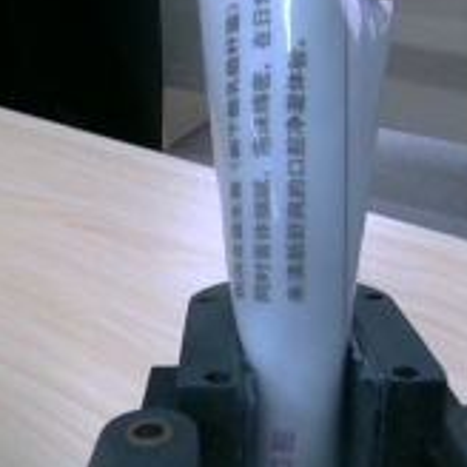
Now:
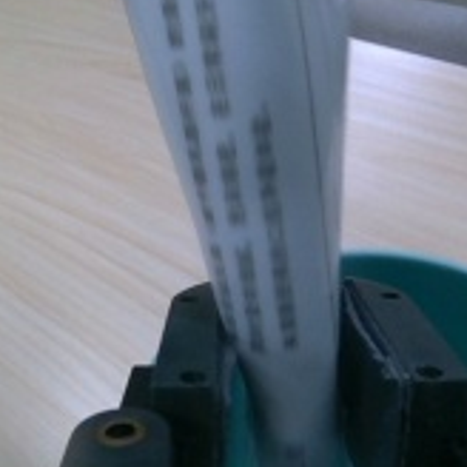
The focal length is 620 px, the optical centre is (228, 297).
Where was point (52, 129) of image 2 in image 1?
[11, 283]
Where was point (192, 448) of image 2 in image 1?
on the gripper
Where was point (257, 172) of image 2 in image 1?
moved
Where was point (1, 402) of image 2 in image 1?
out of view
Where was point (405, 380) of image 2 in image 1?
on the gripper
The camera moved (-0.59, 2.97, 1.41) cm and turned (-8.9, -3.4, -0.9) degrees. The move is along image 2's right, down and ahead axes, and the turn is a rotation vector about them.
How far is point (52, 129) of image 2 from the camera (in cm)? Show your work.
In image 1: (11, 283)
Lens distortion: small
Without the rotation = (11, 283) rotated by (8.9, 3.4, 0.9) degrees = (49, 184)
Parallax in y = 184 - 129 = 55 px
Pixels from centre = 184 - 297 = -113 px
Depth = (focal length × move down - pixels from centre × move ahead) / parallax = (620 × 2.97 - (-113) × 1.41) / 55 = (1841.4 - (-159.33)) / 55 = 2000.73 / 55 = 36.4 cm
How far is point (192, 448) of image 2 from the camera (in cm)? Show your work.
In image 1: it moves with the camera, so can't triangulate
Depth by eye ≈ 7.5 cm
